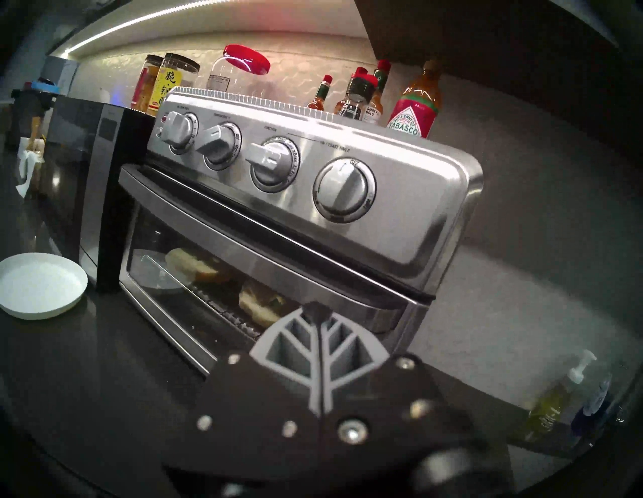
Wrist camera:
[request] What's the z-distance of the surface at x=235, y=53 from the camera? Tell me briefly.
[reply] The surface at x=235, y=53 sits 522 millimetres from the camera.
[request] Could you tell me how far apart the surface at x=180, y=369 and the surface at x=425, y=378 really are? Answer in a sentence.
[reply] As the crow flies, the surface at x=180, y=369 to the surface at x=425, y=378 is 347 millimetres.
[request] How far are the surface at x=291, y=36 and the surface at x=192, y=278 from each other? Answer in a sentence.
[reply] The distance from the surface at x=291, y=36 to the surface at x=192, y=278 is 680 millimetres.
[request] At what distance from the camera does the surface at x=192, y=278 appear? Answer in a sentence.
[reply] Judging by eye, the surface at x=192, y=278 is 297 millimetres from the camera.
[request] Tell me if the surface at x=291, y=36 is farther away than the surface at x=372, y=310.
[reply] Yes
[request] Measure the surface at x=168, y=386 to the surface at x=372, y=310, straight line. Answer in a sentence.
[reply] The actual distance between the surface at x=168, y=386 and the surface at x=372, y=310 is close to 291 millimetres.
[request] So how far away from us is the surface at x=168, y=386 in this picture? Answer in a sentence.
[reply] Along the camera's viewing axis, the surface at x=168, y=386 is 274 millimetres out.
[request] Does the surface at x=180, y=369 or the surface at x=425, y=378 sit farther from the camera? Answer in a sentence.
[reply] Comparing the surface at x=425, y=378 and the surface at x=180, y=369, the more distant object is the surface at x=180, y=369.
